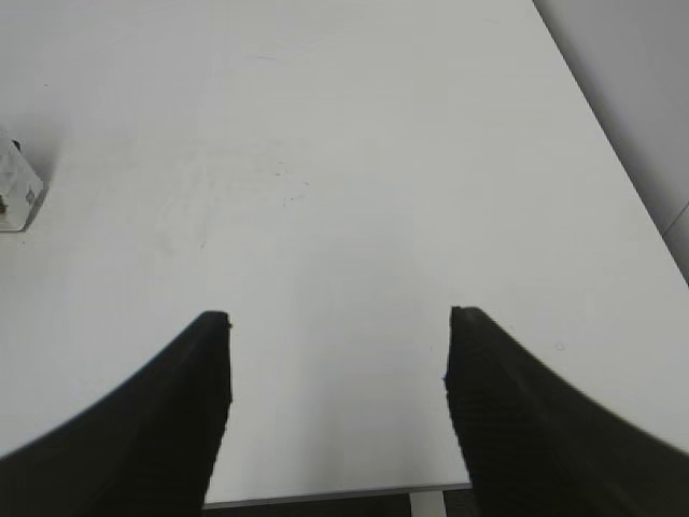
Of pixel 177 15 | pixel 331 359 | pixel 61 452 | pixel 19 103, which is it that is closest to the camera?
pixel 61 452

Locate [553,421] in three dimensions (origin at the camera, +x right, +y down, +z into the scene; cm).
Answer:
(3.0, 2.6, 7.6)

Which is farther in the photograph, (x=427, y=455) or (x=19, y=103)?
(x=19, y=103)

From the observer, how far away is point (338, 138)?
508mm

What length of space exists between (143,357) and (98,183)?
0.583 feet

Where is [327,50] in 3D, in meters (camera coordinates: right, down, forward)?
(-0.021, -0.212, 0.594)

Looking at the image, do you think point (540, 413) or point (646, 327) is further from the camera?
point (646, 327)

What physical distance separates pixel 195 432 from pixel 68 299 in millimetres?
345

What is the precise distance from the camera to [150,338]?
37.4cm

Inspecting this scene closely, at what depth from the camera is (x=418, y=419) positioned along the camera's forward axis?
34.6 centimetres

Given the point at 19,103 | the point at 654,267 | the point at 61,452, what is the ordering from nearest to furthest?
1. the point at 61,452
2. the point at 654,267
3. the point at 19,103

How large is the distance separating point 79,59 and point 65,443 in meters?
0.596

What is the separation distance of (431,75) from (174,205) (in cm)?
30.4

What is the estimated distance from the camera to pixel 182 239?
0.428 m

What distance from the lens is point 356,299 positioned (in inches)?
15.72

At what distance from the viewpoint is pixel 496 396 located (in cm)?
9.2

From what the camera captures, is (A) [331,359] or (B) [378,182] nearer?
(A) [331,359]

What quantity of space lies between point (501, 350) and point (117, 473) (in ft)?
0.214

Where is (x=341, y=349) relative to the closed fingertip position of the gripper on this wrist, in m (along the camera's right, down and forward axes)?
(-0.002, 0.053, 0.253)

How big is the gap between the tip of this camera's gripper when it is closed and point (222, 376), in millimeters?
27

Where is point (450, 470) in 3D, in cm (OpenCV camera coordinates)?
(6.4, 14.3, 32.8)

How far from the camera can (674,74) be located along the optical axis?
0.487 metres

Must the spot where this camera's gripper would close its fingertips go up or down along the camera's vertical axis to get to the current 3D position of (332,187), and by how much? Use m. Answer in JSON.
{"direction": "up", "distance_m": 0.071}

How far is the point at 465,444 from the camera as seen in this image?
11.0cm

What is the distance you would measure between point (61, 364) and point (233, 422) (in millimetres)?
126

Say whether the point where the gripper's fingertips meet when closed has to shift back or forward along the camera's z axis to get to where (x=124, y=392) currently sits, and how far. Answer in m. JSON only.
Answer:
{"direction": "back", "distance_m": 0.037}

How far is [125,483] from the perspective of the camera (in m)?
0.064
